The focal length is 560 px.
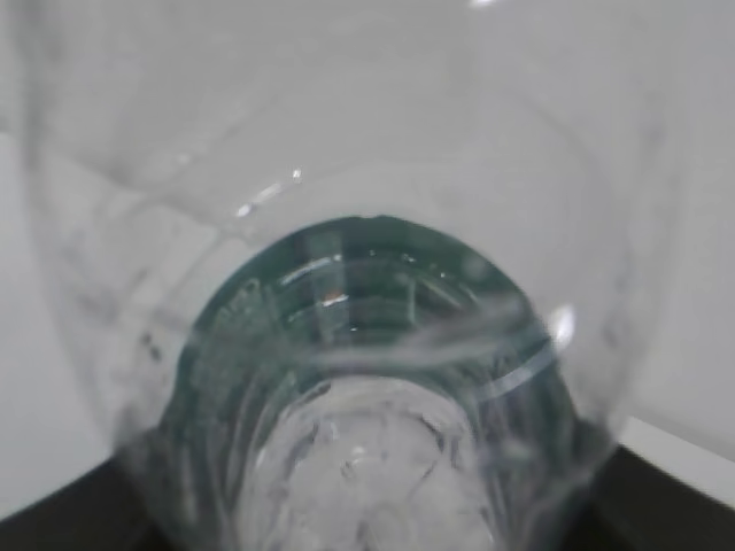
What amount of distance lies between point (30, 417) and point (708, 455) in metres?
0.443

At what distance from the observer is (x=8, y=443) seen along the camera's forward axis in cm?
28.1

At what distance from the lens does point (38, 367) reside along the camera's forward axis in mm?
318

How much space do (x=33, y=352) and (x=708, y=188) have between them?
0.419 meters

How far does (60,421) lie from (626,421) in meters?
0.370

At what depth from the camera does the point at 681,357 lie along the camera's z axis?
1.385 feet

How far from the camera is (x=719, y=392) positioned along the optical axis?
0.427 metres

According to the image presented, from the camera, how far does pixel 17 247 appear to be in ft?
1.255

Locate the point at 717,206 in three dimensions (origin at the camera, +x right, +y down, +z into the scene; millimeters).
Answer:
(220, -31, 361)

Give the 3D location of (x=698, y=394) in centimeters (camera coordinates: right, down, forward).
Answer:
(25.0, 10.6, 43.4)

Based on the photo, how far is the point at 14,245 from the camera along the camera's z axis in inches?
15.11

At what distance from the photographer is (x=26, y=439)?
285 millimetres

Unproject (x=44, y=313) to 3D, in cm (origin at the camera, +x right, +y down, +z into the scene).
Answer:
(-19.9, 3.6, 34.7)

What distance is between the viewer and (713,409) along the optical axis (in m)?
0.435

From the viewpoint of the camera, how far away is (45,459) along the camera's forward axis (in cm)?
27.9
